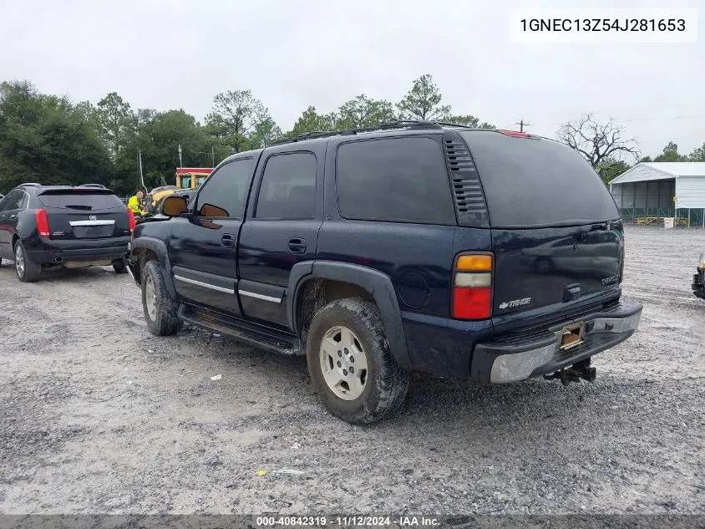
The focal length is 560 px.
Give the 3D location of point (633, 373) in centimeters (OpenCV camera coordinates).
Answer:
(240, 93, 476)

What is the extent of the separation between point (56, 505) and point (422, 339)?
83.1 inches

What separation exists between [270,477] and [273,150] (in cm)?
263

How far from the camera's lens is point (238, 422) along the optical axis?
386 centimetres

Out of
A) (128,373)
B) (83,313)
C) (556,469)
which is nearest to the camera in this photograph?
(556,469)

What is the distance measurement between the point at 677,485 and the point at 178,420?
309cm

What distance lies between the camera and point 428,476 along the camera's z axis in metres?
3.11

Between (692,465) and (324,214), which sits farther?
(324,214)

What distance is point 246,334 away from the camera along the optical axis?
183 inches

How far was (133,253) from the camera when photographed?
6287 mm

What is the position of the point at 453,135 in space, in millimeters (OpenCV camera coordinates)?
(606, -768, 3328)

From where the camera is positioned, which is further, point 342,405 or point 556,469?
point 342,405

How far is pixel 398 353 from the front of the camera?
11.1 feet

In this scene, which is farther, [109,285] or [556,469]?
[109,285]

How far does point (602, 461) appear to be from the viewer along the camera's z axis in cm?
326

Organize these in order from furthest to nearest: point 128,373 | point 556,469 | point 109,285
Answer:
point 109,285 → point 128,373 → point 556,469

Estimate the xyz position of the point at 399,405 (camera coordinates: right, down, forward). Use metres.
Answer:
(0.33, 0.98, 3.87)

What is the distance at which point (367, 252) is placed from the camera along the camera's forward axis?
3.50m

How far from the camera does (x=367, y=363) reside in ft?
11.7

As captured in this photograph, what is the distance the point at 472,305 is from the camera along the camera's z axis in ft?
9.95

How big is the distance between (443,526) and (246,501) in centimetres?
100

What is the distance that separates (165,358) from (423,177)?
3.29 m

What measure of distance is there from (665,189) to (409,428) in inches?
1579
